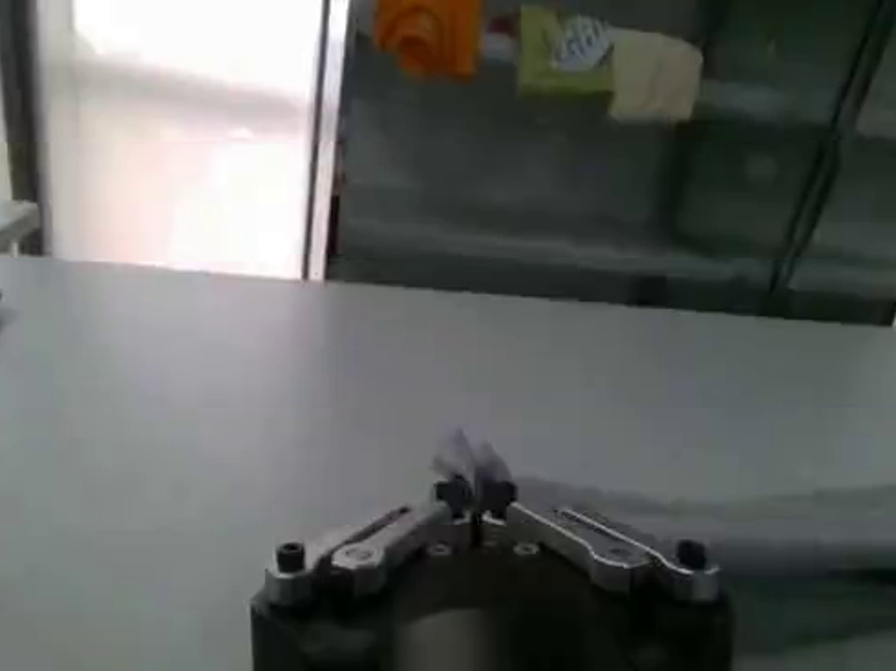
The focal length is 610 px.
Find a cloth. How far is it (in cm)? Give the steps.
Location: (426, 30)
Edge pixels: (373, 37), (480, 37)
Span in pixels = 480 − 373 = 107 px
True span ≈ 18.3 cm
Distance from the camera = focal length × true span ÷ span in pixels = 610 × 18.3 ÷ 107 = 104.3 cm
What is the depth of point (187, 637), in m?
0.207
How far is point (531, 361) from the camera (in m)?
0.489
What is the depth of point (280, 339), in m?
0.451
